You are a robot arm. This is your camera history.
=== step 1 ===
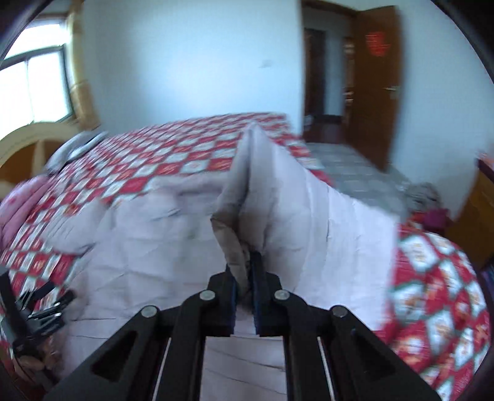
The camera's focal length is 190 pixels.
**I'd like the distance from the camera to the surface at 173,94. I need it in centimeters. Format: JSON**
{"value_cm": 180}

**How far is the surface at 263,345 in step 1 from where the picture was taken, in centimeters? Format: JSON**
{"value_cm": 17}

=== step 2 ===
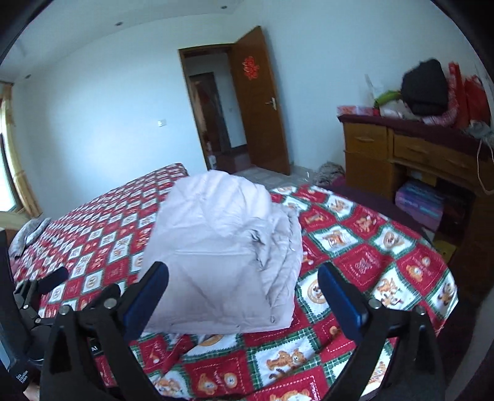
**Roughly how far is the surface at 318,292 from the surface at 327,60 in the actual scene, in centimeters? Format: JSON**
{"value_cm": 191}

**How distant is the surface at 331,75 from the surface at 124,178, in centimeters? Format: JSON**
{"value_cm": 267}

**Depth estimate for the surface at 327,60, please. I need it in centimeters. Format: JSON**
{"value_cm": 123}

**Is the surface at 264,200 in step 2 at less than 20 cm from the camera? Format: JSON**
{"value": false}

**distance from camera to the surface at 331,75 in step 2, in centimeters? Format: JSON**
{"value_cm": 129}

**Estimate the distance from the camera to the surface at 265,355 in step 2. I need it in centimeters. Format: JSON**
{"value_cm": 15}

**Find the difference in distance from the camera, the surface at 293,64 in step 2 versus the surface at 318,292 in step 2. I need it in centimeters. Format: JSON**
{"value_cm": 138}

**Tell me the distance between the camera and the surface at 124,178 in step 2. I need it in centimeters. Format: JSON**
{"value_cm": 218}

